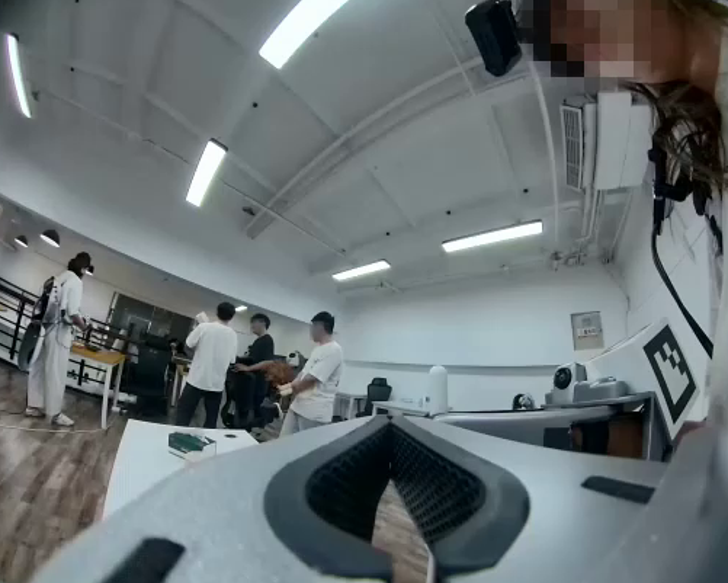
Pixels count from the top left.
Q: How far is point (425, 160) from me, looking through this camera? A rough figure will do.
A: 2.3 m
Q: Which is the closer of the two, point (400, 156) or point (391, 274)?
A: point (400, 156)
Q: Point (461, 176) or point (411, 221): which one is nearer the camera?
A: point (461, 176)
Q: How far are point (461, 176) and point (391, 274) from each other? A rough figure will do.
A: 2.6 m
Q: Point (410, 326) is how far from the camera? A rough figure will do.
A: 4.3 m
